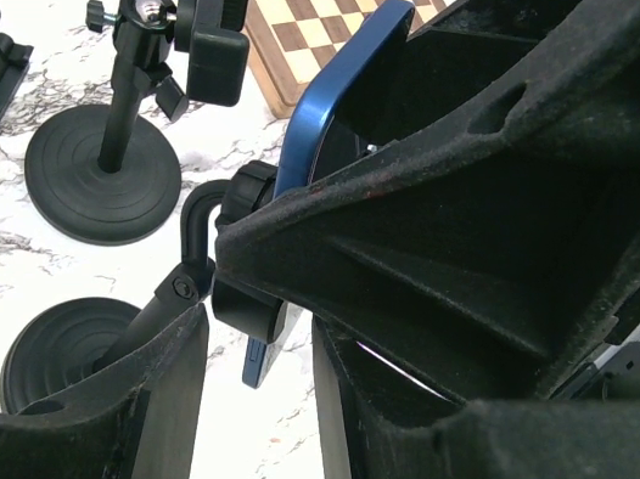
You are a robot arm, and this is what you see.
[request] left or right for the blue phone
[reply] right
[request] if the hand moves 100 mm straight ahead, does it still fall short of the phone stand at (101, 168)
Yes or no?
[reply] yes
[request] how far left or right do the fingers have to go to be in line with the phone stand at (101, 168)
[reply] left 123 mm
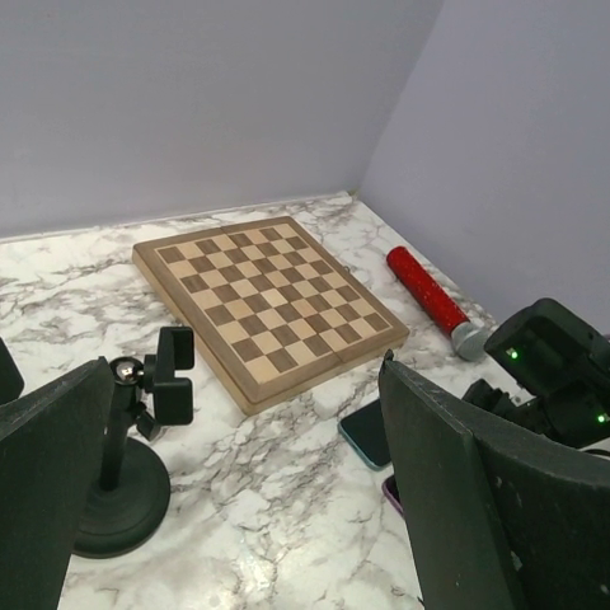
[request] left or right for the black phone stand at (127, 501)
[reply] left
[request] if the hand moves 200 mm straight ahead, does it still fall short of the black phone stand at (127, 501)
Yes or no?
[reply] no
